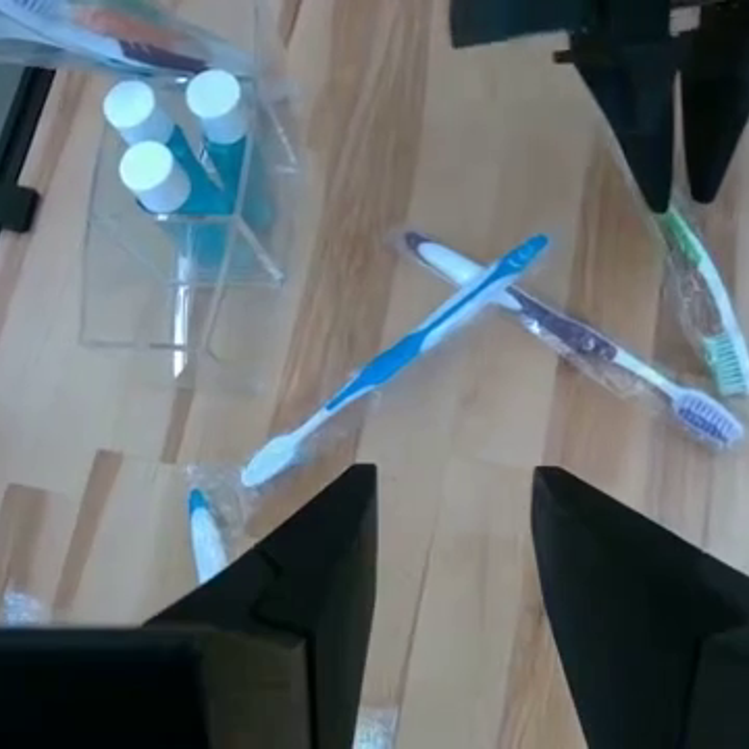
Would a line sliding down from the top of the photo reach the blue-handled brush at (273, 458) before the white cap at (213, 86)?
(A) yes (B) no
-> (B)
If the photo is cropped starting at the upper edge, would the white cap at (213, 86) be removed before the blue-handled brush at (273, 458)?
(A) yes (B) no
-> (A)
